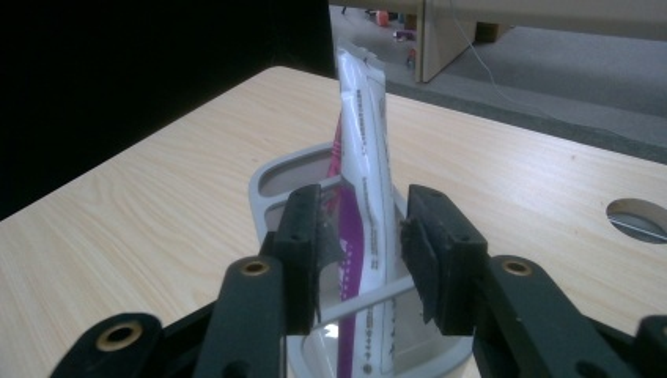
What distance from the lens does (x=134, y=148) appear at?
1.523ft

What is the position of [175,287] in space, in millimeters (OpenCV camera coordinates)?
(-137, 86, 296)

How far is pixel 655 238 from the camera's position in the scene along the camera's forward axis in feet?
0.911

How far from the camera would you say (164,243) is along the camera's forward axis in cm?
33.5

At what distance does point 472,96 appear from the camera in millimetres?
1524

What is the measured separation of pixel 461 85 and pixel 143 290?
162.3cm

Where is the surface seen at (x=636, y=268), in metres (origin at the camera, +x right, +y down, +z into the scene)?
(0.227, 0.060, 0.254)

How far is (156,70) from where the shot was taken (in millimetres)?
868

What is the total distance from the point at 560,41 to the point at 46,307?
7.384 feet

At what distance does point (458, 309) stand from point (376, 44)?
2.198 metres

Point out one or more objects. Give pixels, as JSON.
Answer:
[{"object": "white-and-purple tube", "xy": [362, 172]}]

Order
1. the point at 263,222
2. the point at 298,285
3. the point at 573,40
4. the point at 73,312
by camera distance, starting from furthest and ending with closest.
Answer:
1. the point at 573,40
2. the point at 73,312
3. the point at 263,222
4. the point at 298,285

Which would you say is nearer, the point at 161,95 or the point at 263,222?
the point at 263,222

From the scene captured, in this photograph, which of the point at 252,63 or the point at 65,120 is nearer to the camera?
the point at 65,120

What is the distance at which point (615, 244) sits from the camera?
270 millimetres

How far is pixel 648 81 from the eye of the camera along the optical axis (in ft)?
4.704

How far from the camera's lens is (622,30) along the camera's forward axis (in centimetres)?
111.2
